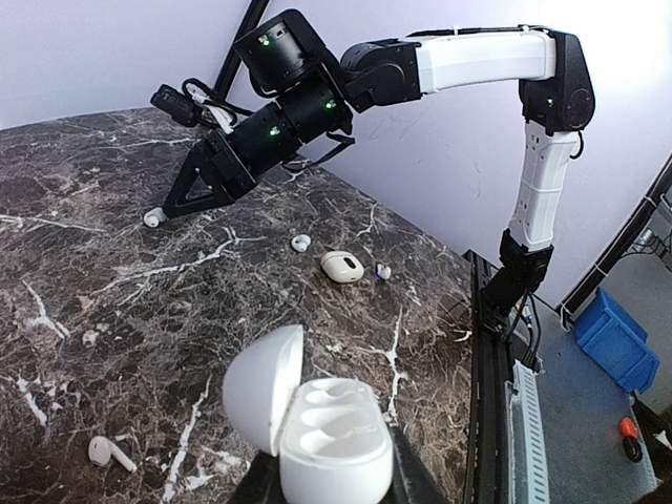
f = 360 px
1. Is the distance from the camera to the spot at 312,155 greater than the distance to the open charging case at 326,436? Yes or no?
Yes
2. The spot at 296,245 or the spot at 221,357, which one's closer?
spot at 221,357
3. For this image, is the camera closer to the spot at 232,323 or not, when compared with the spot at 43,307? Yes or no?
No
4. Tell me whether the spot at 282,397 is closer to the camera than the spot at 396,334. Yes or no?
Yes
